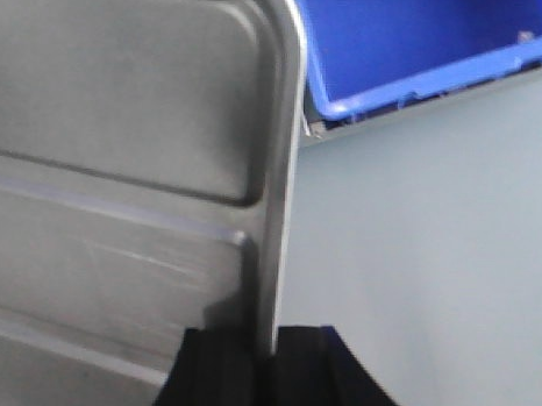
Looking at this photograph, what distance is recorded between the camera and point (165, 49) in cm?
11.8

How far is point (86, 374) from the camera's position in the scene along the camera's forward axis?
153mm

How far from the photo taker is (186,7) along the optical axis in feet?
0.37

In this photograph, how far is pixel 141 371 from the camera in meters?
0.15

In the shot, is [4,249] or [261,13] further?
[4,249]

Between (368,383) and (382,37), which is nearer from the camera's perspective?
(368,383)

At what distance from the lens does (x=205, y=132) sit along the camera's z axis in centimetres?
11.6

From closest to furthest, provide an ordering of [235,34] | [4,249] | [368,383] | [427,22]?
[368,383] < [235,34] < [4,249] < [427,22]

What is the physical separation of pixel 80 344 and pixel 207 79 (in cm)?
7.9

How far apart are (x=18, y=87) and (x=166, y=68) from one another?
0.108 feet

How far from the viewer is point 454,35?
2.725 feet

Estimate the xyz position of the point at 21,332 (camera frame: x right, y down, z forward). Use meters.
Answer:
(-0.068, 0.035, 0.153)

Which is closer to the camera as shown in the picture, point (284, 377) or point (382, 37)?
point (284, 377)

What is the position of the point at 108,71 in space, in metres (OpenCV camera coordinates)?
(-0.033, -0.027, 0.116)

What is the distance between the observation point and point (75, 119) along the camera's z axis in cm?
11.8

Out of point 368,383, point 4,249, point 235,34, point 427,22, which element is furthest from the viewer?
point 427,22

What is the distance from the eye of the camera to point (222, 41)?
4.48 inches

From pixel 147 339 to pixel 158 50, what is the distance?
0.07 meters

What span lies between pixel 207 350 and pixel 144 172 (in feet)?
0.14

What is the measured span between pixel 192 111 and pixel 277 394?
5.8cm

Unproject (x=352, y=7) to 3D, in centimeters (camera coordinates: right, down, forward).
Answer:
(11.4, -27.3, 80.9)

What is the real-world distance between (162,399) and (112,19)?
0.251 ft

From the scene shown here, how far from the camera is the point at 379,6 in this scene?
0.81 m
